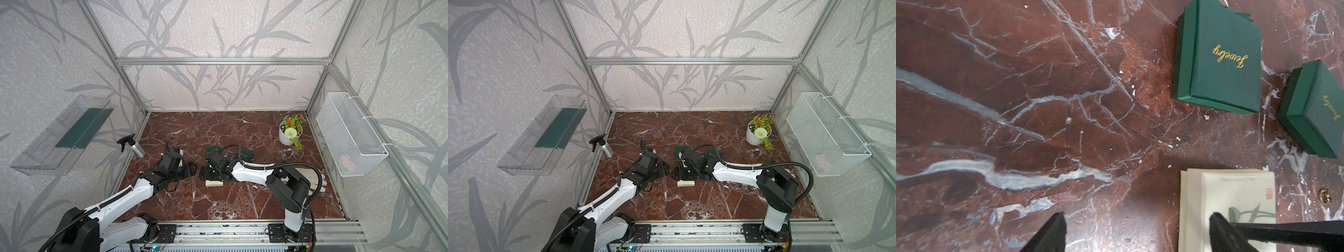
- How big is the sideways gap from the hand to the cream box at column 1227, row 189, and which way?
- Right 2.9 inches.
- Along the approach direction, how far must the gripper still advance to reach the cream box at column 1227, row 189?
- Around 2.3 inches.
